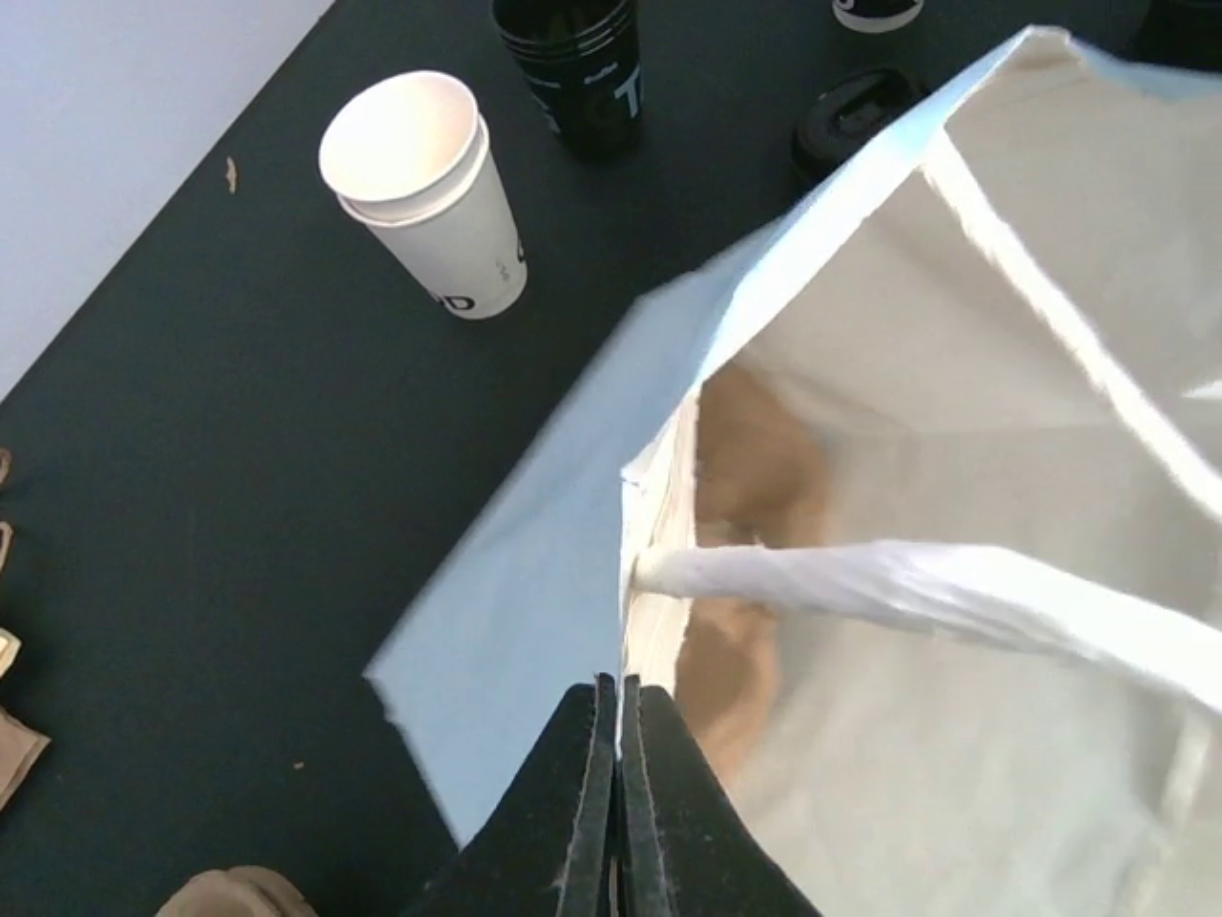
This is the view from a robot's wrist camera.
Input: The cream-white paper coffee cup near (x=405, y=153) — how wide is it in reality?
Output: About 0.078 m.
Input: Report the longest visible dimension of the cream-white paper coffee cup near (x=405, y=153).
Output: About 0.133 m.
